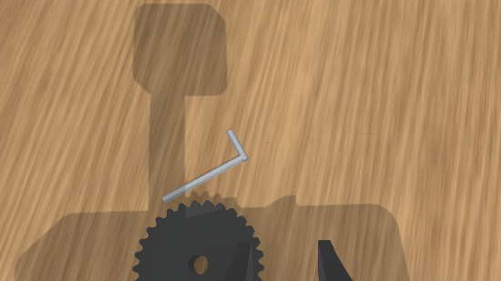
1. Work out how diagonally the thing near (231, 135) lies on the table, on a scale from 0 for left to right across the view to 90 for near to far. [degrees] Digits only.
28
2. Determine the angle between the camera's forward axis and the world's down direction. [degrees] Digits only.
19
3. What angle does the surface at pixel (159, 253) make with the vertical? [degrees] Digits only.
90
